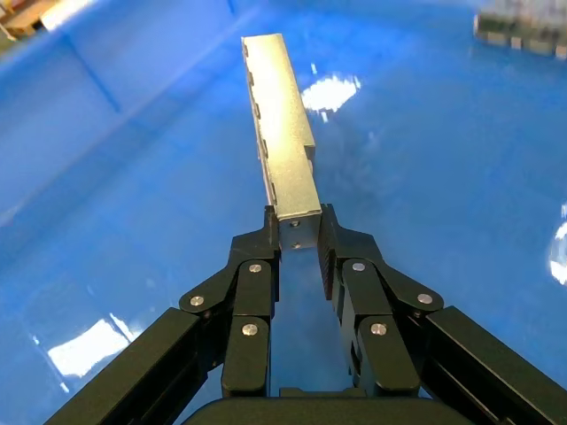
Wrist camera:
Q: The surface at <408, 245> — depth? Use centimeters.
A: 17.6 cm.
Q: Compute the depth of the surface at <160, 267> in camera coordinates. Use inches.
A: 8.1 in.
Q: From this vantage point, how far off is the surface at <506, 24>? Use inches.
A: 8.8 in.
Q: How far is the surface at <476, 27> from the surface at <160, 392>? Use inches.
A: 10.1 in.
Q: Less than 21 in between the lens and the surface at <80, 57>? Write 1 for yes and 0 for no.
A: 1
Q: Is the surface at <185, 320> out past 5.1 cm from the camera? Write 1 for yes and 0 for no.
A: 1
